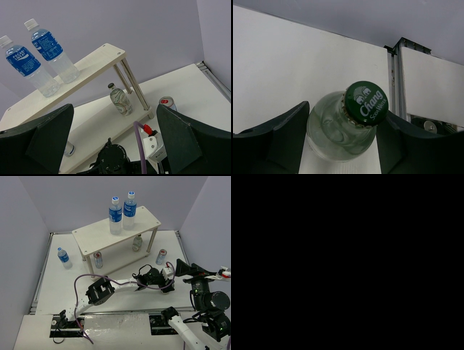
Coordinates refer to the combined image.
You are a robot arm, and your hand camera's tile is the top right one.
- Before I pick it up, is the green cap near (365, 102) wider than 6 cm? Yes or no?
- No.
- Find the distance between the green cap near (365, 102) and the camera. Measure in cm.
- 8.9 cm.
